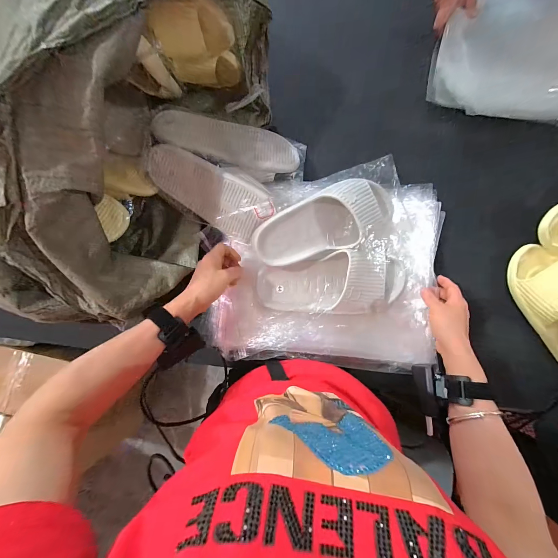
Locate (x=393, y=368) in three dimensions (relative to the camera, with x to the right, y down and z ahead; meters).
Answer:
(0.199, 0.156, 0.462)

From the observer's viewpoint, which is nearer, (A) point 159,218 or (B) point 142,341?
(B) point 142,341

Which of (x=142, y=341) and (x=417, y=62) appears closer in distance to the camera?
(x=142, y=341)

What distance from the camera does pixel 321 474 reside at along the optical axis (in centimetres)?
17.1

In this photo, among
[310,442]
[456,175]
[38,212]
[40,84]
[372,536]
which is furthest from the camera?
[456,175]

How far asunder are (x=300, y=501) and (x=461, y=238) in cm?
61.0

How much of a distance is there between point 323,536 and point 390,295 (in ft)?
1.311

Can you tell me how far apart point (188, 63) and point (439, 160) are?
0.538 meters

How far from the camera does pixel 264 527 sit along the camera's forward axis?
0.476 ft

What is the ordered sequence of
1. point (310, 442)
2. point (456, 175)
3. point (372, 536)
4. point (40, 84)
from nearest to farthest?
point (372, 536)
point (310, 442)
point (40, 84)
point (456, 175)

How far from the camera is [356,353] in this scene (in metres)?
0.463

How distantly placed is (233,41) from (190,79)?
11.1 cm

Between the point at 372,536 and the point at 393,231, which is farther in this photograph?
the point at 393,231

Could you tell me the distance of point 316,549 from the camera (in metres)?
0.144

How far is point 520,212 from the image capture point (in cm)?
50.6

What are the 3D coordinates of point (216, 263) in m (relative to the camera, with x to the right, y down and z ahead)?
(-0.095, -0.024, 0.406)

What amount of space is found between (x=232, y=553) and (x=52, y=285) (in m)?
0.426

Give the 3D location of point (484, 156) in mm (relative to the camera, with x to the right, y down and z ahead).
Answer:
(406, -241, 526)

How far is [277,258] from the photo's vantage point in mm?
439

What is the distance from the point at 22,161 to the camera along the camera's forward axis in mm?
292

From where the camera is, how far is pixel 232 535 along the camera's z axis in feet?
0.463

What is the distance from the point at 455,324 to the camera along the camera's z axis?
390mm

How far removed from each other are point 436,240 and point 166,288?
49.4 centimetres
